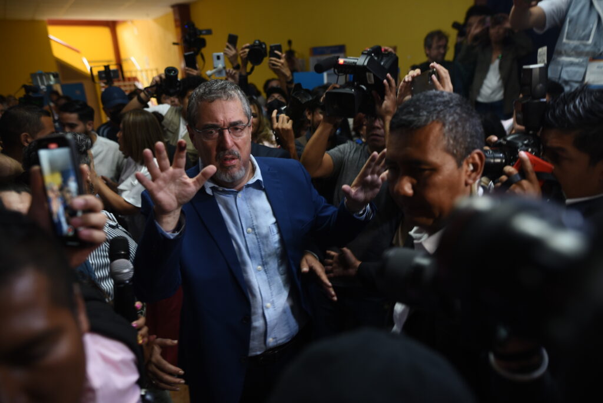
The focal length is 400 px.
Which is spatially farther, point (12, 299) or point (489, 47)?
point (489, 47)

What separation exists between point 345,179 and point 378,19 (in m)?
4.79

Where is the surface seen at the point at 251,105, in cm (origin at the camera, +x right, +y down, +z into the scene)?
(-38, -74, 310)

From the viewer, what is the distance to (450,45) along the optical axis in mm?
5121

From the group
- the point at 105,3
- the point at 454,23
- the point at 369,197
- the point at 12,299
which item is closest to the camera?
the point at 12,299

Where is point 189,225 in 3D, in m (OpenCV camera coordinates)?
(-0.38, 0.08, 1.38)

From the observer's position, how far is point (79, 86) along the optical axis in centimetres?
852

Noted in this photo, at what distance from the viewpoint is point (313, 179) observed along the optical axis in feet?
7.52

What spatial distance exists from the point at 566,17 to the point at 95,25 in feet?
51.8

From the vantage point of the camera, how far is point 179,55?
426 inches

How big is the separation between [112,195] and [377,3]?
17.0 ft

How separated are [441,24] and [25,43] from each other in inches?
424

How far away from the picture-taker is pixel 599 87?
1.56 m

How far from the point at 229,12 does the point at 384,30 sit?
474 cm

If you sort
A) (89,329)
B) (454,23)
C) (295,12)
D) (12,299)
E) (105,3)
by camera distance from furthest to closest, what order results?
(105,3) > (295,12) > (454,23) > (89,329) > (12,299)

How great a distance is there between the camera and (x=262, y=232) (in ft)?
4.79

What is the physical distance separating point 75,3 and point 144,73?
406 centimetres

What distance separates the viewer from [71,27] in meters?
13.6

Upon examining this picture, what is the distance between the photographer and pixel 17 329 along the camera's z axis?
0.51 metres

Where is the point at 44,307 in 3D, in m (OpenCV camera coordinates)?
(-0.35, 0.14, 0.54)

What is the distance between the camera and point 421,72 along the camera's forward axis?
1.85m

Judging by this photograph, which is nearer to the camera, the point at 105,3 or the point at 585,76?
the point at 585,76

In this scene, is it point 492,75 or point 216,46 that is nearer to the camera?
point 492,75
